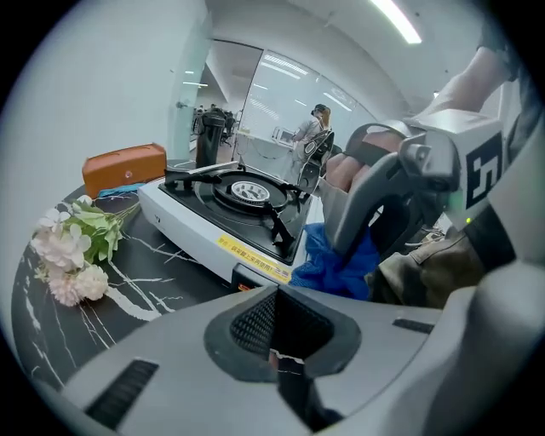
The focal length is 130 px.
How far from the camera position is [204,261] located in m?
0.139

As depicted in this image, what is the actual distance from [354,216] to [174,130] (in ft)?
7.851

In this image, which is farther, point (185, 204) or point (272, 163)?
point (272, 163)

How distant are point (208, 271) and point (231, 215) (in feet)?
0.303

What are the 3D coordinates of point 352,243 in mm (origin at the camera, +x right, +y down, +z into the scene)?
(67, 20, 101)

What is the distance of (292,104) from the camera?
6.682 ft

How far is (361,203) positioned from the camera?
85mm

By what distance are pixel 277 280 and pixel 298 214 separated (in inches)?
4.97

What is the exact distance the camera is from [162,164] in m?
0.301

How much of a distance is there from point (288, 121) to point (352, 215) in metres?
2.982

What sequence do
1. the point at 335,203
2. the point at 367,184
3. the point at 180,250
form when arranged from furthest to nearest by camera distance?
the point at 180,250, the point at 335,203, the point at 367,184

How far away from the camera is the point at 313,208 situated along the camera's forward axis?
9.71 inches

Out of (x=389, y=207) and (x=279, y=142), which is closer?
(x=389, y=207)

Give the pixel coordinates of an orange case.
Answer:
(125, 167)

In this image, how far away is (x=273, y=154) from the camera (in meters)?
2.387

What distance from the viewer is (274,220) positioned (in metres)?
0.152

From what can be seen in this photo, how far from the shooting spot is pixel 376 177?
7.5cm

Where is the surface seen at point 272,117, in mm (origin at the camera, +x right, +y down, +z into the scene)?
(-49, -2054, 2164)
